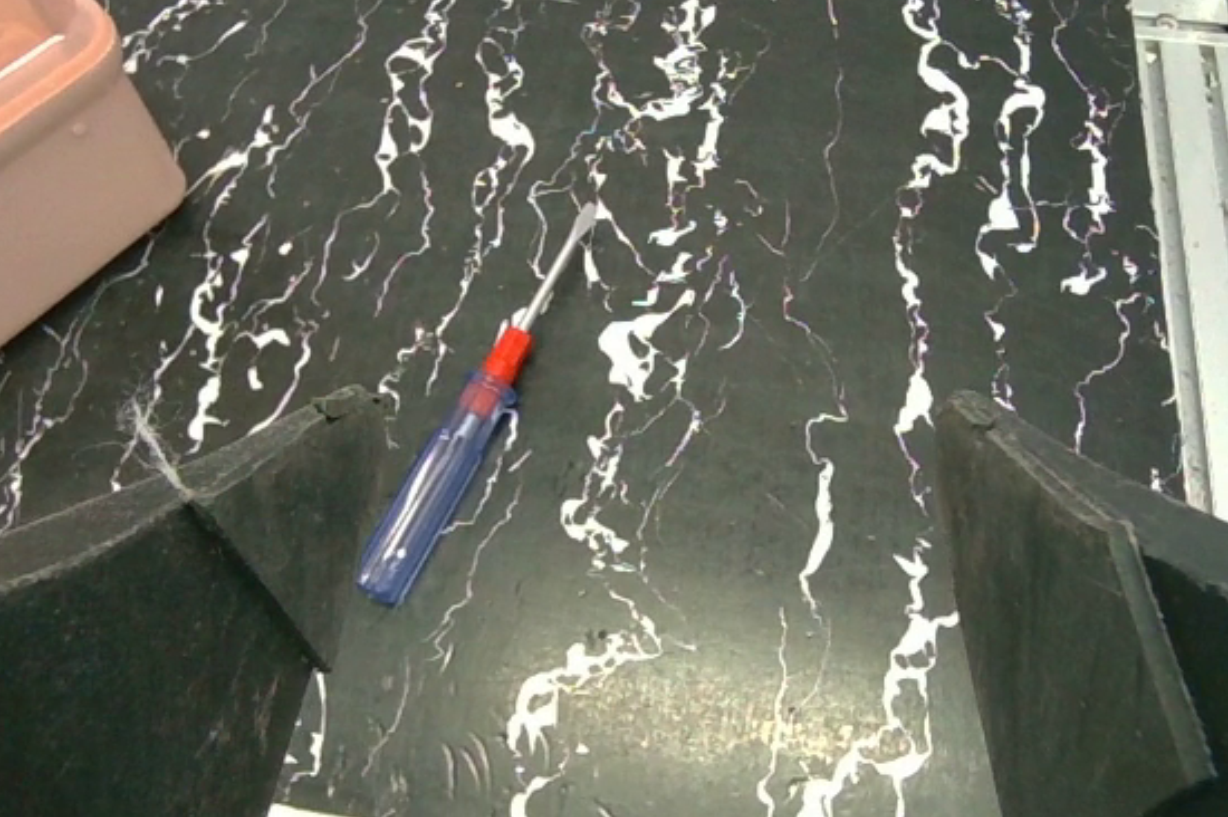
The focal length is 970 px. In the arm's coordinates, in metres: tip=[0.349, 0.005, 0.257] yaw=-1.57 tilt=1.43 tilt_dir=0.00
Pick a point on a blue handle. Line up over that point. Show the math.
Blue handle: pixel (403, 543)
Going straight down, the gripper lands at: (695, 695)
Gap right in the image ≈ -0.111 m
Gap up in the image ≈ 0.053 m
Image right, in the arm's axes = (cos(yaw), sin(yaw)) = (cos(-1.57), sin(-1.57)) = (0.001, -1.000)
Image up, in the arm's axes = (-sin(yaw), cos(yaw)) = (1.000, 0.001)
Move = gap right × image right + gap up × image up = -0.111 × (0.001, -1.000) + 0.053 × (1.000, 0.001) = (0.053, 0.111) m
Target = tip + move = (0.349, 0.005) + (0.053, 0.111) = (0.402, 0.116) m
Distance to move = √(0.053² + 0.111²) = 0.123 m
Lined up before the move (within 0.02 m)? 0.123 ≥ 0.02, so no
